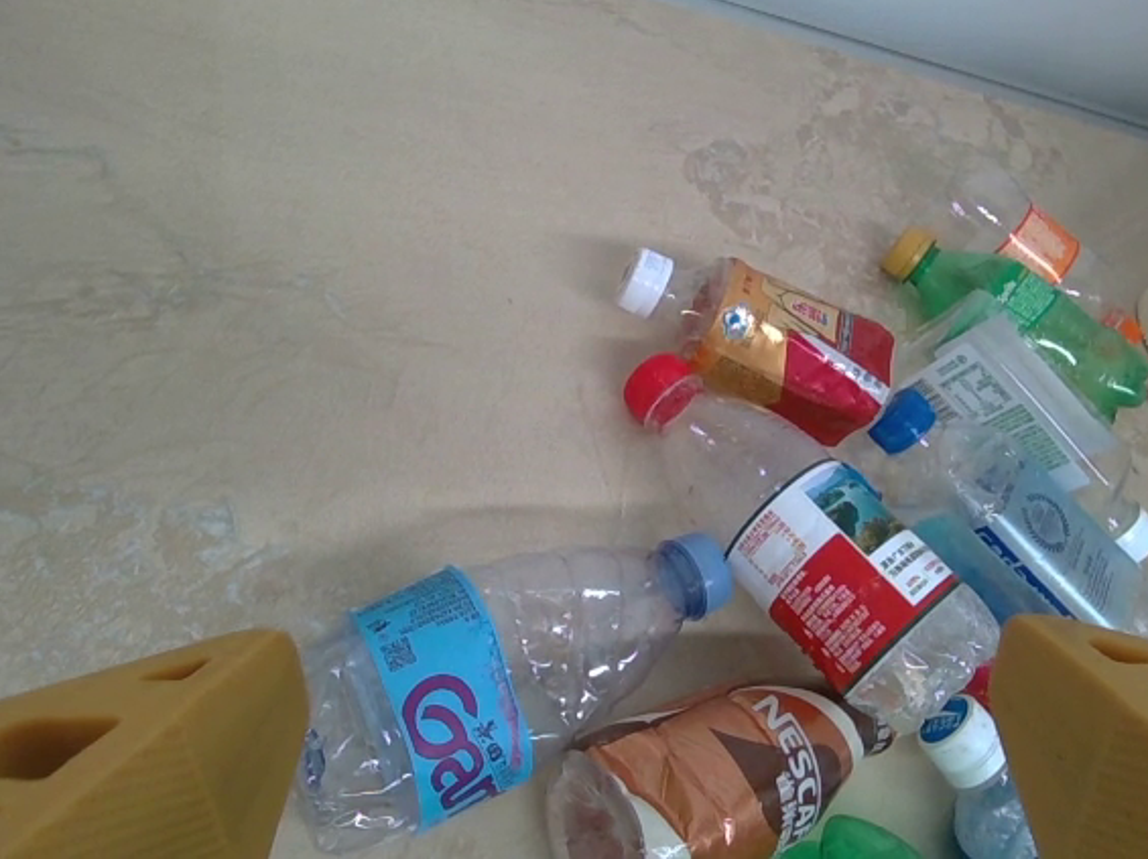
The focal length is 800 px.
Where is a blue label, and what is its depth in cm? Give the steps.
Position in the image: (431, 640)
Edges: (409, 587), (481, 801)
Apparent size = √((481 - 409)² + (801 - 587)²) = 226 px
True size ≈ 6.8 cm
Distance from the camera = focal length · true size / apparent size = 800 · 6.8 / 226 = 24.1 cm
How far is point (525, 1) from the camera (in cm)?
47.0
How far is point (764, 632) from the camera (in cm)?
34.4
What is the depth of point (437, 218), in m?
0.373
